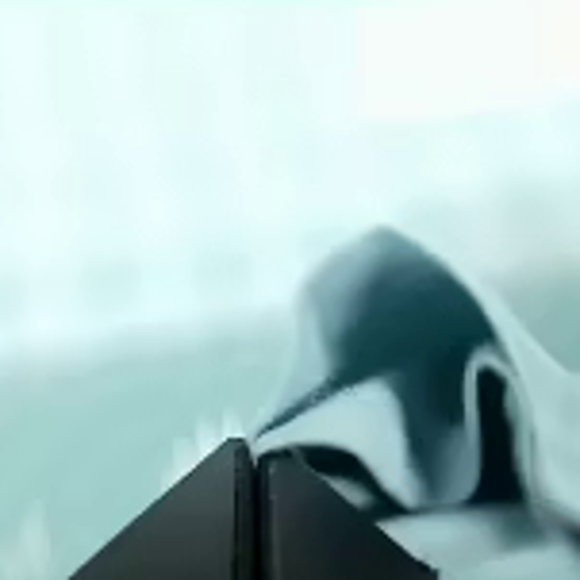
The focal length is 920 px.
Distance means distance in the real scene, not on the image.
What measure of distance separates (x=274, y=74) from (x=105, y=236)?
19.2 centimetres

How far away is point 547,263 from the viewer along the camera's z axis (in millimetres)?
659

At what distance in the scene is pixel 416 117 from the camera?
2.340 feet

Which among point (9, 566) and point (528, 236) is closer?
point (9, 566)

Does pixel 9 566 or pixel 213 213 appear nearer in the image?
pixel 9 566

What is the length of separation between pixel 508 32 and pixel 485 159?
0.131 metres

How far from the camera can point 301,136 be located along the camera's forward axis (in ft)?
2.290

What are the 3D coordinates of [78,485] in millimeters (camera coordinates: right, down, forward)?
(-129, 120, 558)

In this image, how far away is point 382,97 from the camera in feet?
2.363

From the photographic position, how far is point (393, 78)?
729mm

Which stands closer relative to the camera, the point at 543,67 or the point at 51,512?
the point at 51,512

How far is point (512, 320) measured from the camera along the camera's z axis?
0.636 m

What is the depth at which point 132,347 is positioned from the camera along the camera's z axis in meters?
0.605

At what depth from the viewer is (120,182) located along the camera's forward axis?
2.188ft

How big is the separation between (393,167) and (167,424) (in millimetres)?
258

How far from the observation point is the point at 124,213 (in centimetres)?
65.4

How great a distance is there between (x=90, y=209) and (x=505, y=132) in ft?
1.037

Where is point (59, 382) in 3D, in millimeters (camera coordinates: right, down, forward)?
(-148, 59, 589)

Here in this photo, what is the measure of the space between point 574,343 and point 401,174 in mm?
174

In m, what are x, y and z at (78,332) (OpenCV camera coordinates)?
(-0.140, 0.028, 0.607)

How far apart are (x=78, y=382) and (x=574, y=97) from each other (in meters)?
0.437
